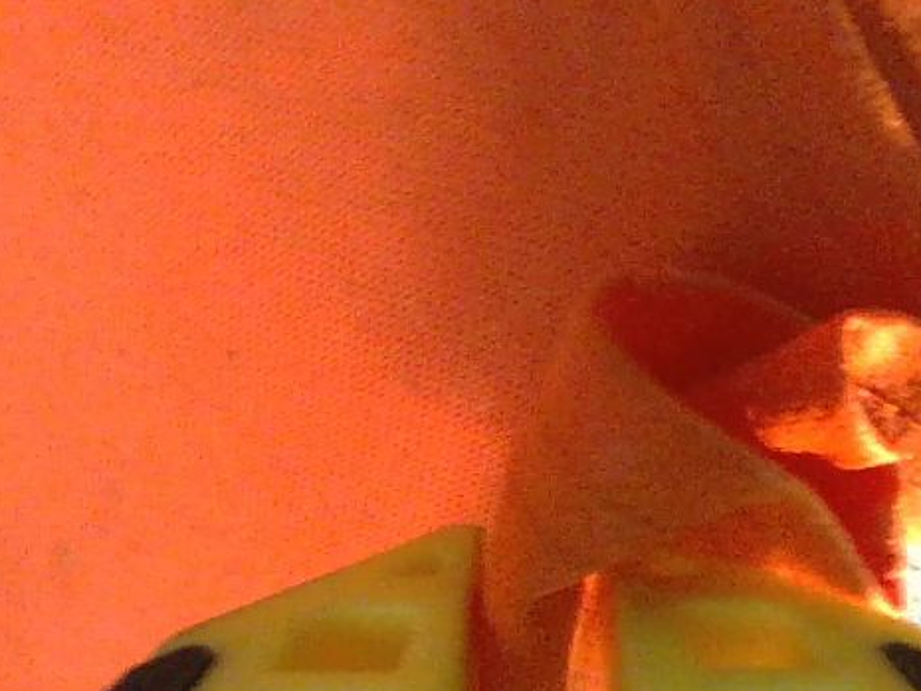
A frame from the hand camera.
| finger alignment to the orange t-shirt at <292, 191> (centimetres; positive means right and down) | [-3.5, -3.5] |
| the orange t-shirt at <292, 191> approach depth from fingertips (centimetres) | 3.5 |
